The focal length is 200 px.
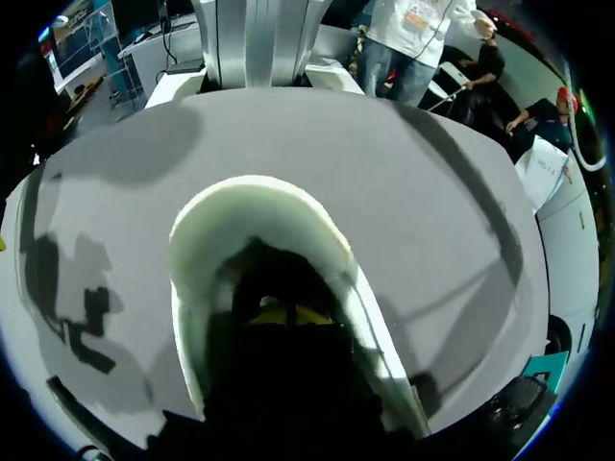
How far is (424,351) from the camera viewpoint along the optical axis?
0.140 metres

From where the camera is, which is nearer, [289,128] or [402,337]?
[402,337]

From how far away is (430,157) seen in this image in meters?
0.234

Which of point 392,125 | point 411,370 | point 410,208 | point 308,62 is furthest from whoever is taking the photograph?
point 308,62

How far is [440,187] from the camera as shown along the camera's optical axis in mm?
216

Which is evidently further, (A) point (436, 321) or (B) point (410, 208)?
(B) point (410, 208)

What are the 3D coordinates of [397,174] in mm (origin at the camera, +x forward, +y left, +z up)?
(207, -112, 62)

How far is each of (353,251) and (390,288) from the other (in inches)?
1.89

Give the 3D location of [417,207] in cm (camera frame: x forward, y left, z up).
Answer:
(19.5, -12.9, 2.2)

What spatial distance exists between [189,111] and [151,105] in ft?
1.815

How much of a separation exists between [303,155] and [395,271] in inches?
5.54

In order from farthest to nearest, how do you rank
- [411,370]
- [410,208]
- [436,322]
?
1. [410,208]
2. [436,322]
3. [411,370]

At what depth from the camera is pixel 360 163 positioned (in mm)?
202

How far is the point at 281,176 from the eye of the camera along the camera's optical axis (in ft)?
0.590

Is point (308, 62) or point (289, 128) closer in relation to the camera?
point (289, 128)

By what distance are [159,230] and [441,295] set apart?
0.273 m

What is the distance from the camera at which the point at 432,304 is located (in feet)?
0.520

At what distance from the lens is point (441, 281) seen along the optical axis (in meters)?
0.169

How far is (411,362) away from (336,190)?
17.9 cm

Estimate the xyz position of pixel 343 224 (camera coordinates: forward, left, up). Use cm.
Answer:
(17.3, -3.8, 0.4)

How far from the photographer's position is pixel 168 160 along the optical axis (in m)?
0.168

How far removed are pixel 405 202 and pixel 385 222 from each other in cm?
4.0

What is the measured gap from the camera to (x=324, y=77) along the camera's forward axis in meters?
0.637
